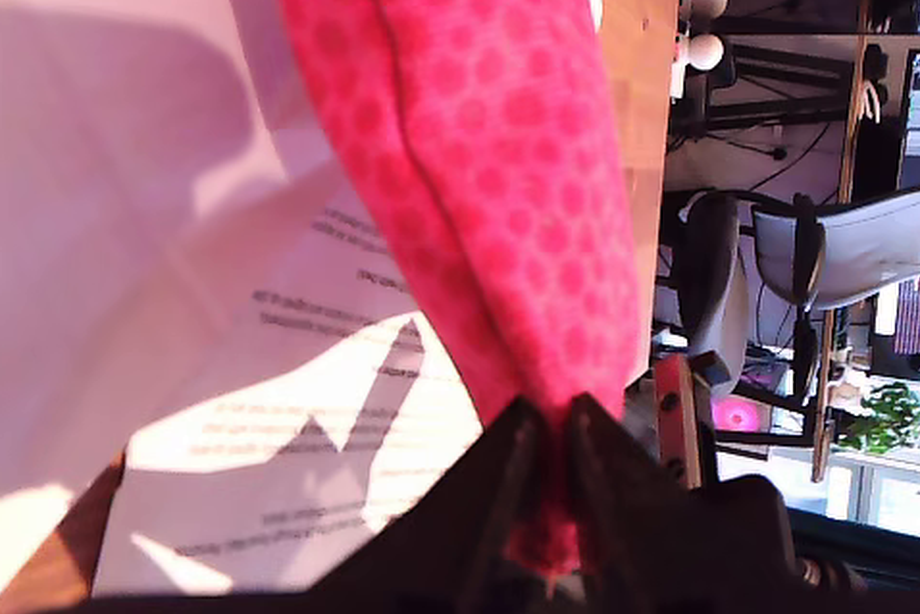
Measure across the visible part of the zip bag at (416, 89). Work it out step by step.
True size ≈ 4.6 cm
Endpoints: (320, 119), (594, 35)
Apparent size = √((594 - 320)² + (119 - 35)²) = 287 px
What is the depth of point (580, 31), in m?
0.14
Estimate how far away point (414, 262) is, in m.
0.13
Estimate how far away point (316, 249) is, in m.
0.22
